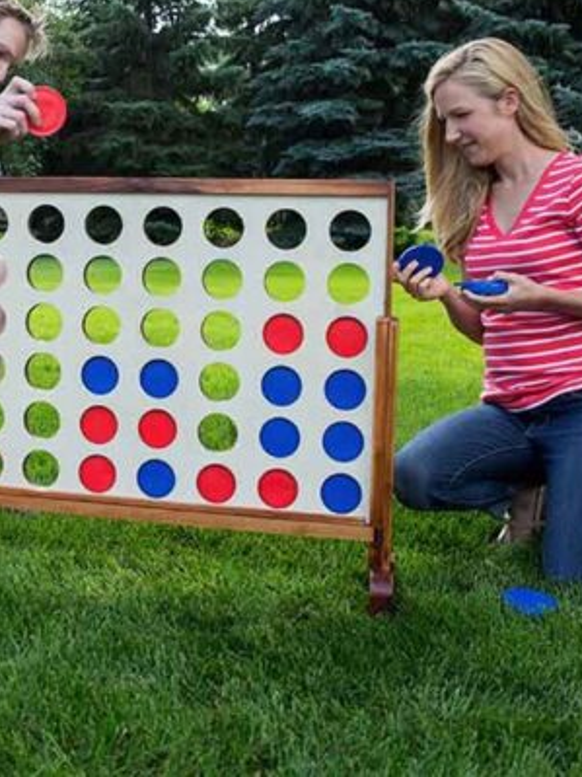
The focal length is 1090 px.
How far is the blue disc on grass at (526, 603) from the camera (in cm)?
235.4
